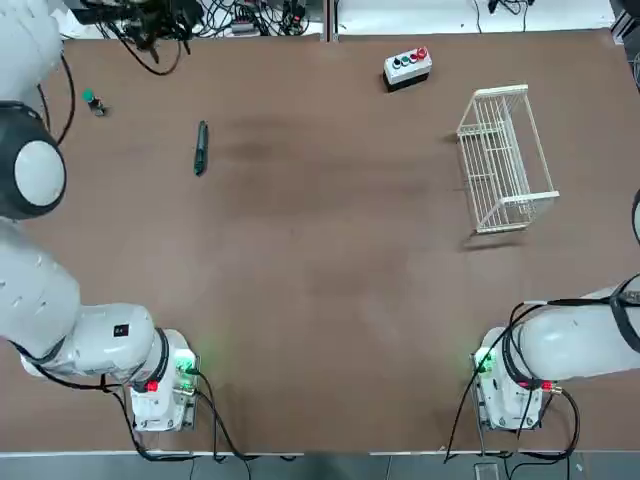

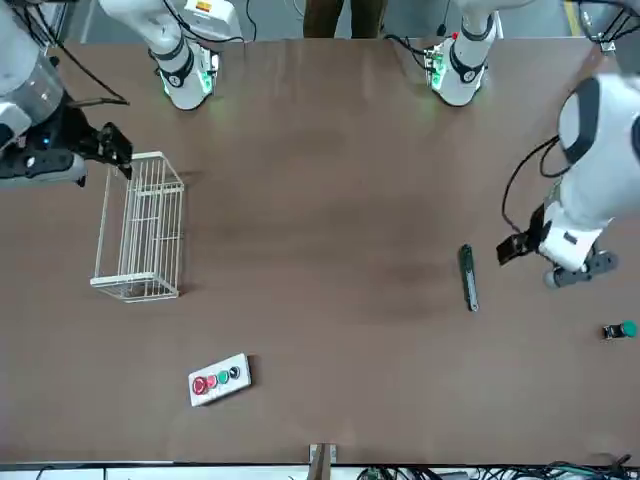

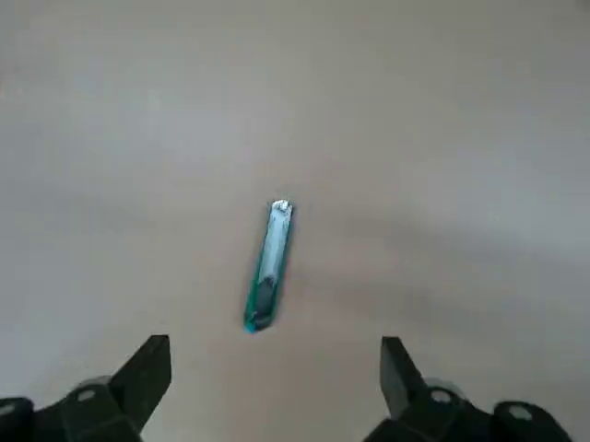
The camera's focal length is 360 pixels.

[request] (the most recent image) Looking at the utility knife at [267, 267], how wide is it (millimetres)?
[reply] 36
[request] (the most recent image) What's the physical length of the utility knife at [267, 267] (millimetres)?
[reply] 173
